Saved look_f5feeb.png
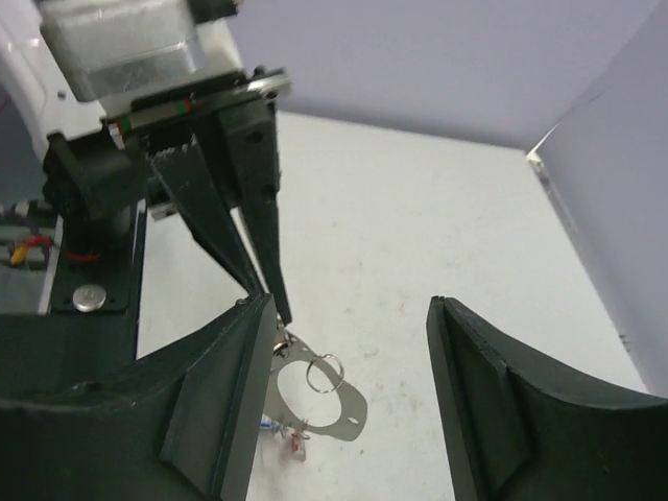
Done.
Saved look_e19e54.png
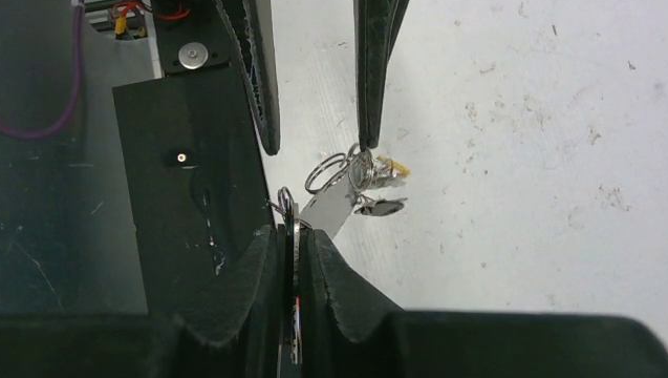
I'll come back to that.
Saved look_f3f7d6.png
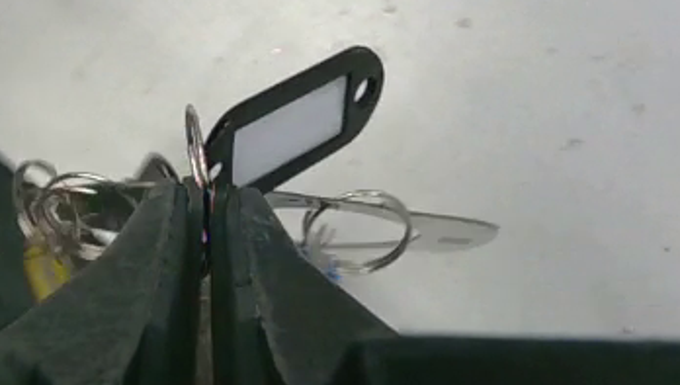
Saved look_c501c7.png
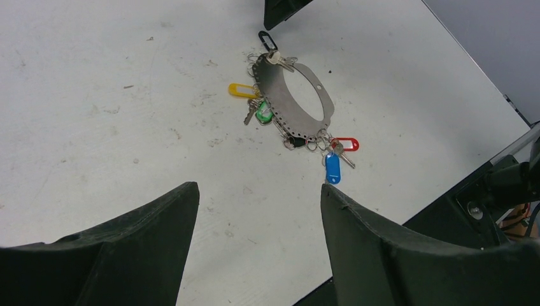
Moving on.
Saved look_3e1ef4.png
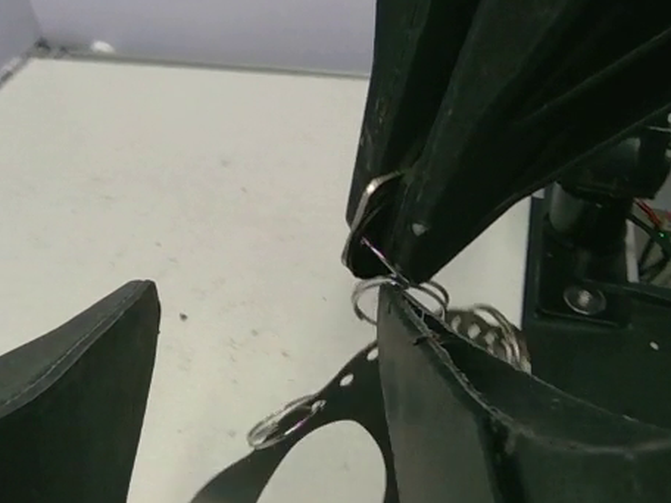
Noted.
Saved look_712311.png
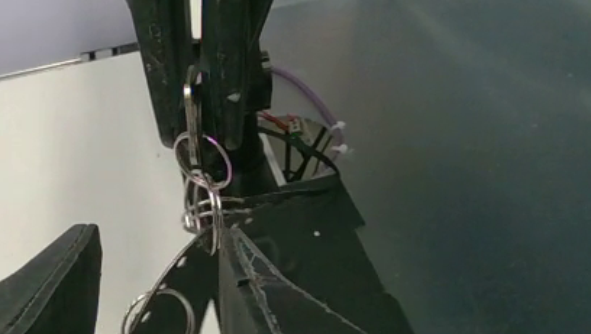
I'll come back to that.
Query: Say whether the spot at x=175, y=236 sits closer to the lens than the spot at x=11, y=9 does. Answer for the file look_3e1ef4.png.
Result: Yep.
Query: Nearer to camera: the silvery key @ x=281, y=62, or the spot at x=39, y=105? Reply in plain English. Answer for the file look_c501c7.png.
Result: Weighing the silvery key @ x=281, y=62 against the spot at x=39, y=105 for camera distance, the nearer is the spot at x=39, y=105.
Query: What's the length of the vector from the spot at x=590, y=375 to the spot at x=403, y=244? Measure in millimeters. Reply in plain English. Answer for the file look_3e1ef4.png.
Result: Measured in 3D, the distance from the spot at x=590, y=375 to the spot at x=403, y=244 is 410 mm.
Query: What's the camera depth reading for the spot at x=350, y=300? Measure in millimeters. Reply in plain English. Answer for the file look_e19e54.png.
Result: The spot at x=350, y=300 sits 83 mm from the camera.
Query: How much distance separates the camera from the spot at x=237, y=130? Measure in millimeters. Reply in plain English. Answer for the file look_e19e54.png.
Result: Measured from the camera, the spot at x=237, y=130 is 453 mm away.
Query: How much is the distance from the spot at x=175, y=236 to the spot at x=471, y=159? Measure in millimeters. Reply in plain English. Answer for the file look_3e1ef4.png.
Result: Measured in 3D, the distance from the spot at x=175, y=236 to the spot at x=471, y=159 is 537 mm.
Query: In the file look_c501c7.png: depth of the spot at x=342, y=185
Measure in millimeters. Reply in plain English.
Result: In camera coordinates, the spot at x=342, y=185 has a depth of 405 mm.
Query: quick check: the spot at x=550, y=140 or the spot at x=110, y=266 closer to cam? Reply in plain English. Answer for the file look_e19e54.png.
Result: Depth-wise, of the spot at x=550, y=140 and the spot at x=110, y=266, the nearer is the spot at x=110, y=266.
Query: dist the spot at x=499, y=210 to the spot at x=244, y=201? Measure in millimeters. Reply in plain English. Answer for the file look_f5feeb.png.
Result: The estimated distance from the spot at x=244, y=201 to the spot at x=499, y=210 is 667 mm.
